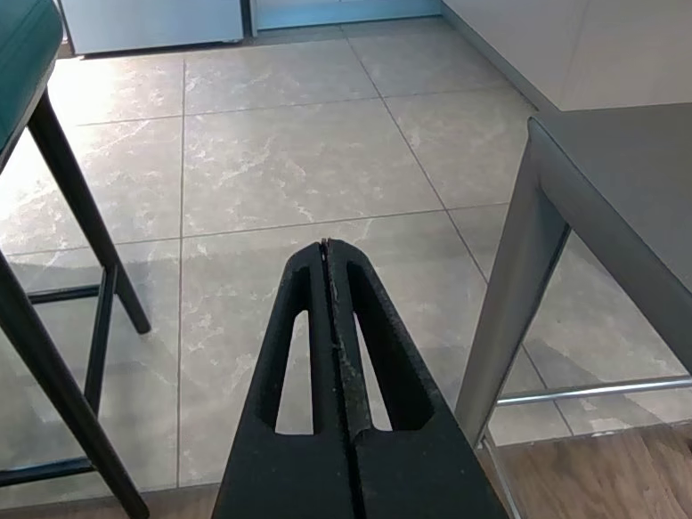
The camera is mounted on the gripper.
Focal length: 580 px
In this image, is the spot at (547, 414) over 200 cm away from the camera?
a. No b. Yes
a. No
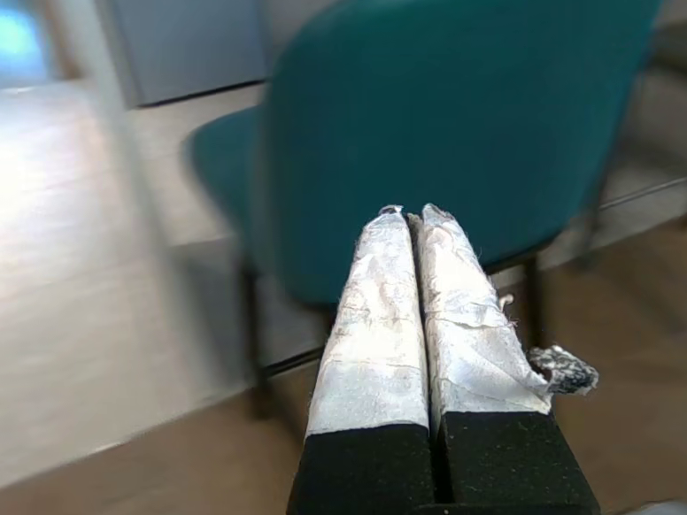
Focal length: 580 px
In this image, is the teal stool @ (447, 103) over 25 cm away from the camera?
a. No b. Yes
b. Yes
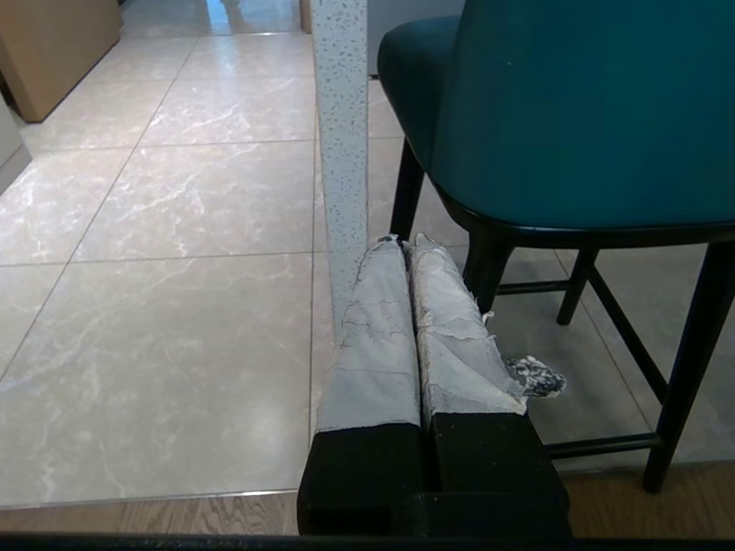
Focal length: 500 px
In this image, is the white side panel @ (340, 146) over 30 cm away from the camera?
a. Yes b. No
a. Yes
